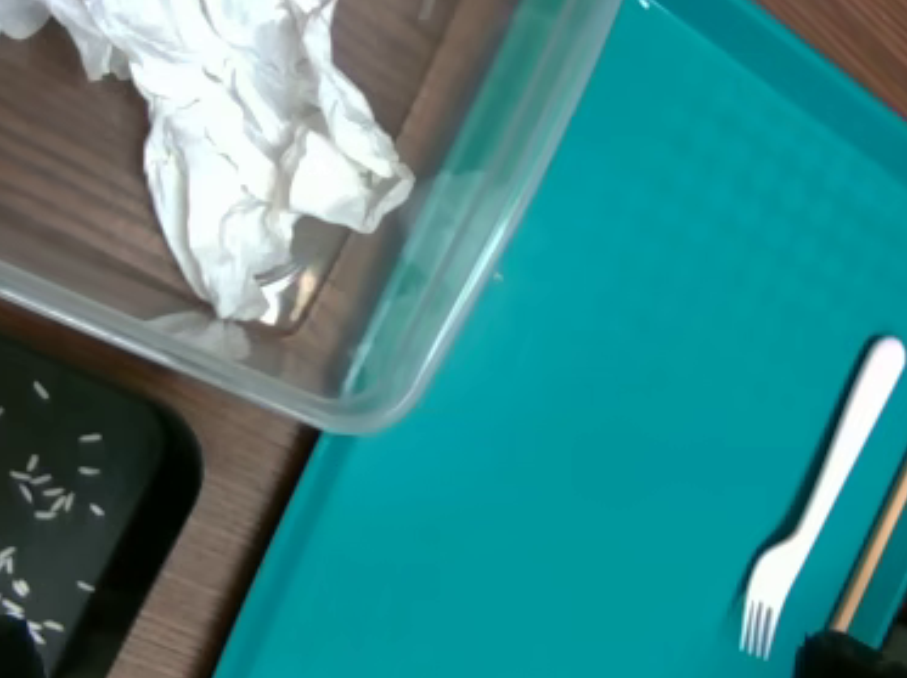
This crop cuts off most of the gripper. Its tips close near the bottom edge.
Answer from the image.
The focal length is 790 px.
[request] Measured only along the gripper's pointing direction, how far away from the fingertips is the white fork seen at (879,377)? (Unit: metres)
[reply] 0.258 metres
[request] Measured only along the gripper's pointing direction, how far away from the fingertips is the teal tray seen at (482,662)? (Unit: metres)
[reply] 0.175 metres
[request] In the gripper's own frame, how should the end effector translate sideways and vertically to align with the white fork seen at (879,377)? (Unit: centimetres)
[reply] right 21.4 centimetres and down 8.7 centimetres
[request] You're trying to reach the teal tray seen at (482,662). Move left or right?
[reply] right
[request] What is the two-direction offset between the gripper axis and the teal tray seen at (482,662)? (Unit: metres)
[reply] right 0.027 metres and down 0.179 metres
